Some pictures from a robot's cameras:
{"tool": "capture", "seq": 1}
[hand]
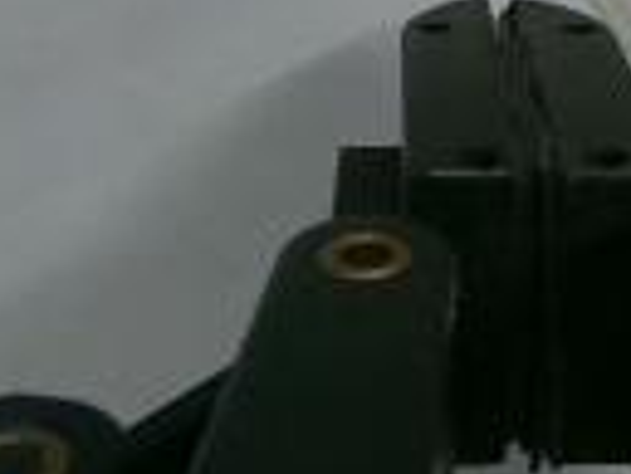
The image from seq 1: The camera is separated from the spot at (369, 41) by 0.109 m.
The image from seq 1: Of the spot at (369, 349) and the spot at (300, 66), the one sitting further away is the spot at (300, 66).
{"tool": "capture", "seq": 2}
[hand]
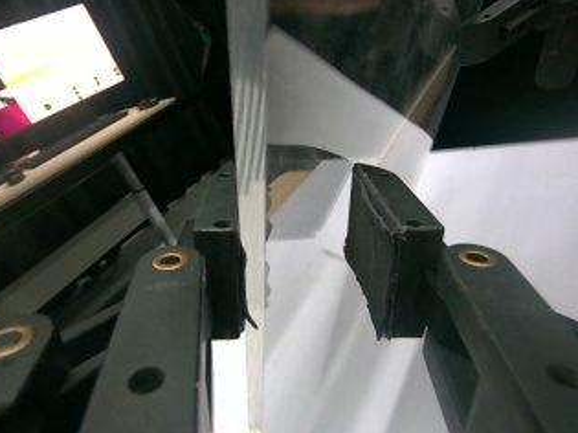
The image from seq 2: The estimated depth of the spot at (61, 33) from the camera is 1.609 m.
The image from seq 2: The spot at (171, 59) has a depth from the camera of 2.408 m.
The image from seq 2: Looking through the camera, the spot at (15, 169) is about 1.368 m away.
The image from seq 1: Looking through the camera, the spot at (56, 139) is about 0.103 m away.
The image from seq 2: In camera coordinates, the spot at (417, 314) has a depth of 0.092 m.
